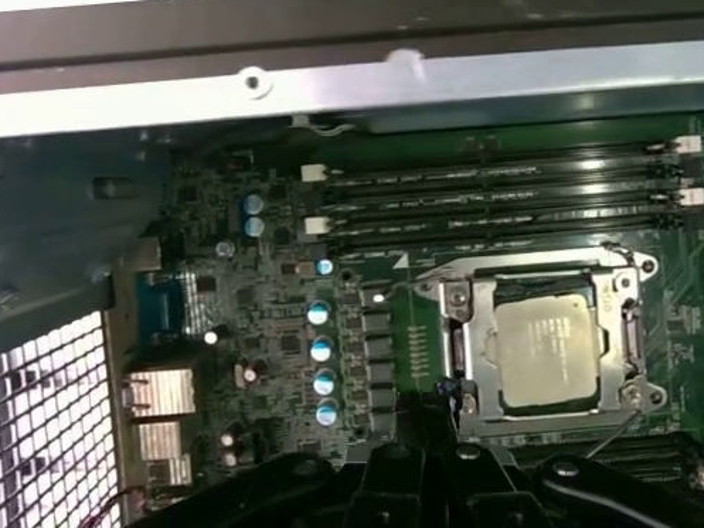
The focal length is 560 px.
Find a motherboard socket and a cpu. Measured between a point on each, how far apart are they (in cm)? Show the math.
Motherboard socket: pixel (463, 344), depth ~ 23.1 cm
Cpu: pixel (548, 347), depth ~ 22.9 cm
Gap in the image plane ~ 3.5 cm
Depth gap = 23.1 - 22.9 = 0.2 cm
Distance = sqrt(gap in the image plane**2 + depth gap**2) = sqrt(3.5**2 + 0.2**2) = 3.5 cm
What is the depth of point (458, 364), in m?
0.232
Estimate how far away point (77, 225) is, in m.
0.139
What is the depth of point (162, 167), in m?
0.190
